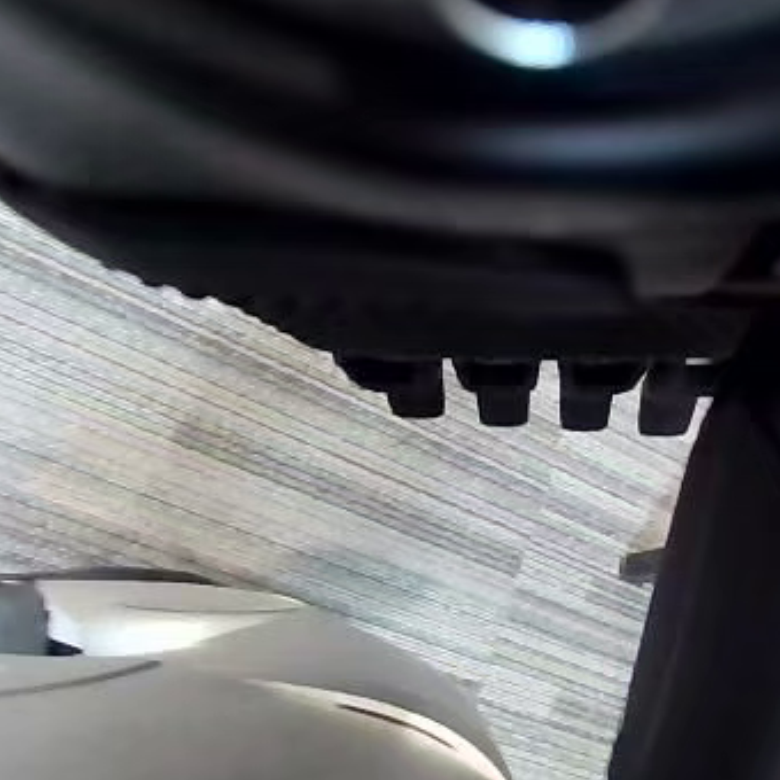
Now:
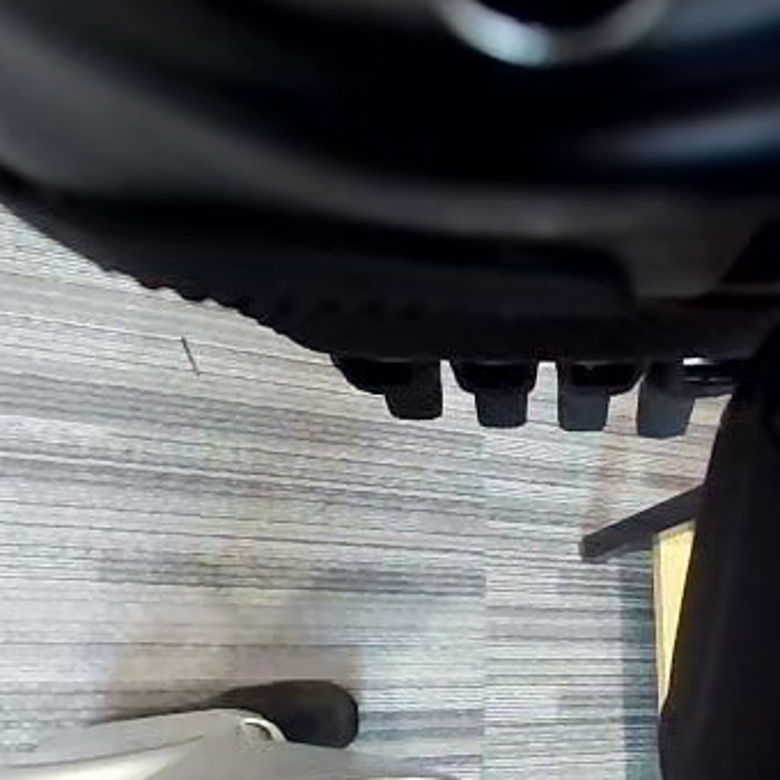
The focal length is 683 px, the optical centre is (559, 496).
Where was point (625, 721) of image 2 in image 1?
[610, 744]
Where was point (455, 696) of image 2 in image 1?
[458, 662]
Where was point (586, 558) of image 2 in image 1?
[623, 575]
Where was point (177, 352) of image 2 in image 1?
hidden
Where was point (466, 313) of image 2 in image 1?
on the gripper
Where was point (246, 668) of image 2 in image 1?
[279, 567]
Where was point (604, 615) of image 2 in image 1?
[624, 636]
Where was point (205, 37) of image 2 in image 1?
on the gripper
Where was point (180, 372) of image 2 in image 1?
hidden
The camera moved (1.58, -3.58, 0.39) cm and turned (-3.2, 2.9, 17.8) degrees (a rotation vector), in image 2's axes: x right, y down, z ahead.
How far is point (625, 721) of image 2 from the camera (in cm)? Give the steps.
In image 1: (610, 744)
Lens distortion: small
With the camera's turn undone = (610, 744) rotated by (3.2, -2.9, -17.8) degrees = (641, 680)
Disparity in y = 680 - 721 = -41 px
Pixels from centre = 680 - 496 = 184 px
Depth = (focal length × move down - pixels from centre × move ahead) / disparity = (683 × (-3.58) - 184 × 0.39) / (-41) = (-2445.14 - 71.76) / (-41) = -2516.9 / (-41) = 61.4 cm
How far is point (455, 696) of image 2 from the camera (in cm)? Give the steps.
In image 1: (458, 662)
Lens distortion: small
With the camera's turn undone = (458, 662) rotated by (3.2, -2.9, -17.8) degrees = (474, 652)
Disparity in y = 652 - 696 = -44 px
Pixels from centre = 652 - 496 = 156 px
Depth = (focal length × move down - pixels from centre × move ahead) / disparity = (683 × (-3.58) - 156 × 0.39) / (-44) = (-2445.14 - 60.84) / (-44) = -2505.98 / (-44) = 57.0 cm
